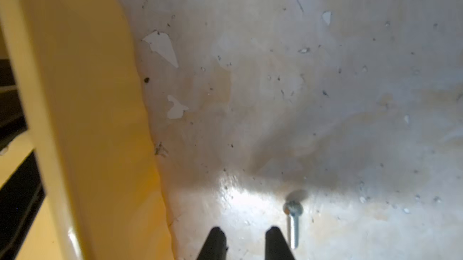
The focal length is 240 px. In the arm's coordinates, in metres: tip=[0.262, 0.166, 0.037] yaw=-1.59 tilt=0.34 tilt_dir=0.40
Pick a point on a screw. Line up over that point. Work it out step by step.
Screw: pixel (293, 206)
Spot straight below the gripper: (240, 202)
Error right in the image ≈ 0.026 m
Error up in the image ≈ 0.000 m
Image right, in the arm's axes = (cos(yaw), sin(yaw)) = (cos(-1.59), sin(-1.59)) = (-0.019, -1.000)
Image up, in the arm's axes = (-sin(yaw), cos(yaw)) = (1.000, -0.019)
Move = error right * image right + error up * image up = 0.026 * (-0.019, -1.000) + 0.000 * (1.000, -0.019) = (0.000, -0.026) m
Target = tip + move = (0.262, 0.166) + (0.000, -0.026) = (0.262, 0.140) m
Length of the move = sqrt(0.000^2 + (-0.026)^2) = 0.026 m
Lined up before moving (within 0.02 m)? 0.026 >= 0.02, so no
